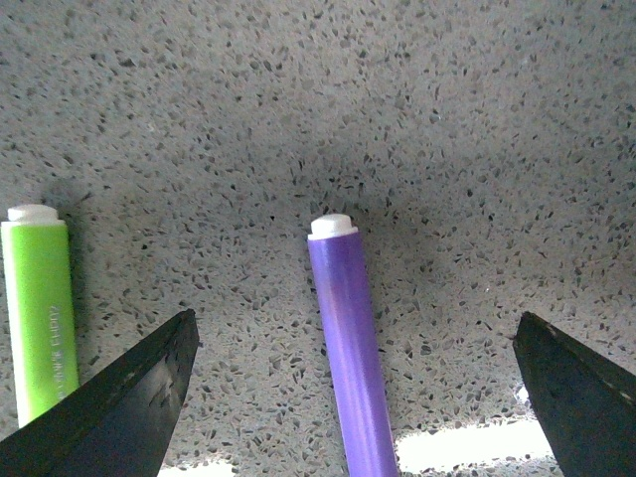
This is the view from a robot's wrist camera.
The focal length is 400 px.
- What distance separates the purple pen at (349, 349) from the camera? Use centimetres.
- Estimated at 11.7 centimetres.
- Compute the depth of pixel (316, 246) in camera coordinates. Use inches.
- The camera is 4.6 inches from pixel (316, 246).
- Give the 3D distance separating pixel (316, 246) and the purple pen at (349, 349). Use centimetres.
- Just about 3.2 centimetres.
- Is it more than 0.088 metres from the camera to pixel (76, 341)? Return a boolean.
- True
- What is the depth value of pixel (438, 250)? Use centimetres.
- Maybe 12.7 centimetres.
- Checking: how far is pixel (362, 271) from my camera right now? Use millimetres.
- Approximately 118 millimetres.
